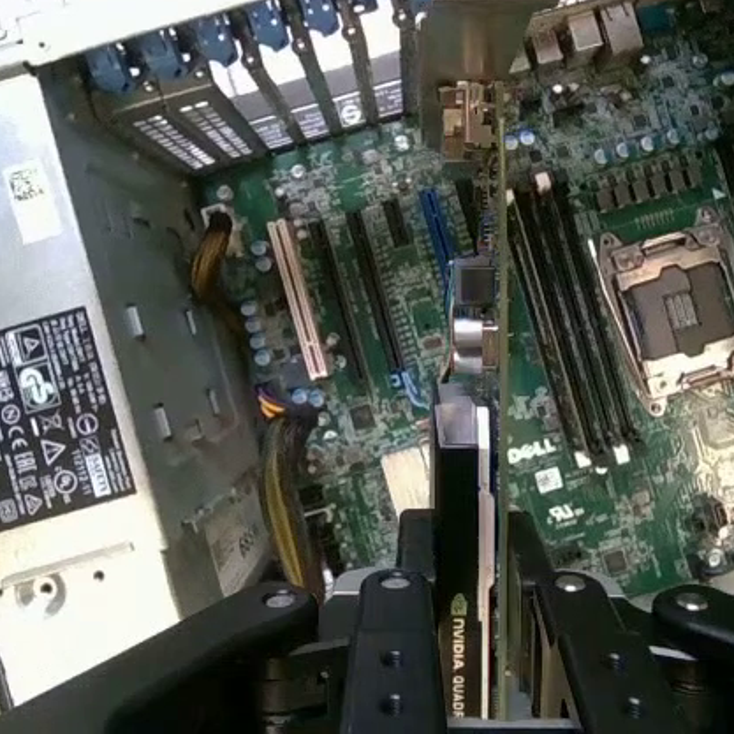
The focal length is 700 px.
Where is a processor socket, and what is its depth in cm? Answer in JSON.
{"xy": [673, 286], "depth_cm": 37.3}
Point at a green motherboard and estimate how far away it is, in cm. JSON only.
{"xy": [708, 497], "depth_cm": 37.5}
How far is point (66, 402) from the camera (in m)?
0.229
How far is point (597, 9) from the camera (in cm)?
34.9
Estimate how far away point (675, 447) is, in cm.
37.5
